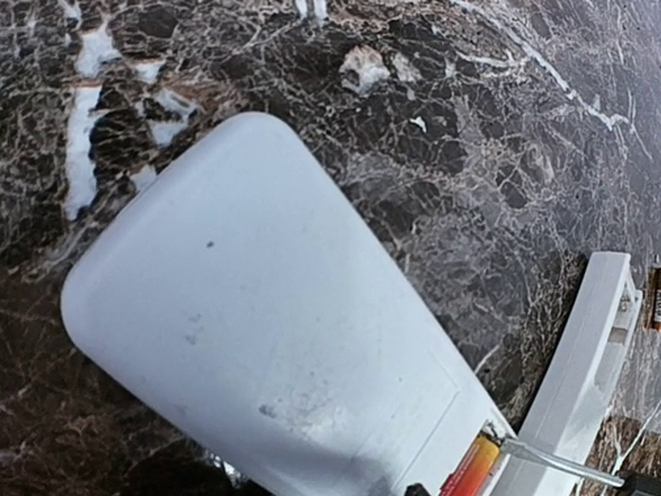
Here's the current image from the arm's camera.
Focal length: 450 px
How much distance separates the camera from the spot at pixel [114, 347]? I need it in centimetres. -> Roughly 6.2 centimetres
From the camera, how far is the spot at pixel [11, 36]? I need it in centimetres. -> Roughly 6.5 centimetres
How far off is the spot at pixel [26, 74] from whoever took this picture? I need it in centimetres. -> Roughly 6.8 centimetres
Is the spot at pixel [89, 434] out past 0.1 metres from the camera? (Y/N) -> N
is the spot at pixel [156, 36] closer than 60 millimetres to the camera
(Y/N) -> N
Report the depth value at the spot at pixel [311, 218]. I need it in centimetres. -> Roughly 8.2 centimetres
